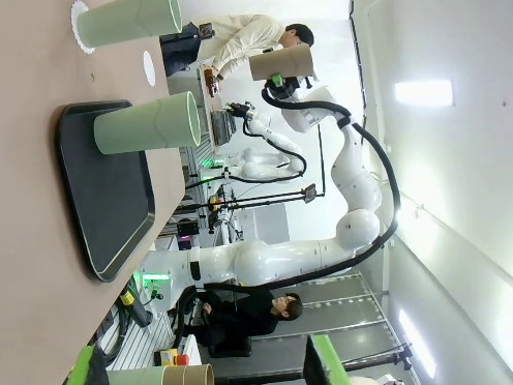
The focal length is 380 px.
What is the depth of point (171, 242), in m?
2.54
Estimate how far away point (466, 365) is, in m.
2.48
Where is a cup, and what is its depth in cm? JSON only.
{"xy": [167, 122], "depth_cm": 53.5}
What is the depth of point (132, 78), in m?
0.79
